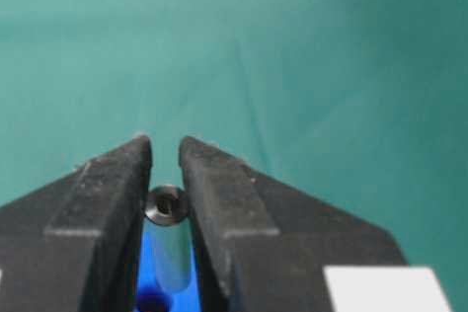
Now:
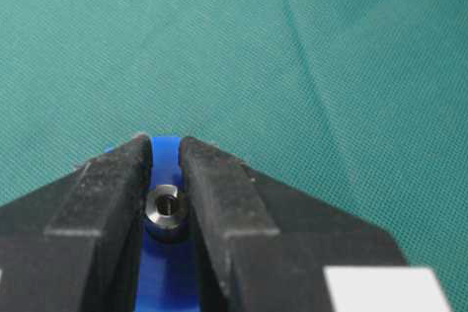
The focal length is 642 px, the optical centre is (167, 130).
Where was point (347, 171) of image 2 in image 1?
hidden
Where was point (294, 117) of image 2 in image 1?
hidden
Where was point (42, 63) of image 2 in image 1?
[53, 164]
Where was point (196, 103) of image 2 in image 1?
hidden
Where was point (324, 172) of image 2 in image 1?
hidden
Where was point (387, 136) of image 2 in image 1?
hidden
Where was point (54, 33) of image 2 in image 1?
[63, 138]
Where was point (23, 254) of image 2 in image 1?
on the gripper
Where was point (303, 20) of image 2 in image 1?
[267, 127]
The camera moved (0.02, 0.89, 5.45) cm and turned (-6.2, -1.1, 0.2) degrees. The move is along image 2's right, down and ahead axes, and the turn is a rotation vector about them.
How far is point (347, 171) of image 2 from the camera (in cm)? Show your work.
Match in image 1: hidden, so can't triangulate
Depth by eye ≈ 22.9 cm
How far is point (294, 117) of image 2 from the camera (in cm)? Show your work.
Match in image 1: hidden, so can't triangulate
Depth by eye ≈ 23.8 cm
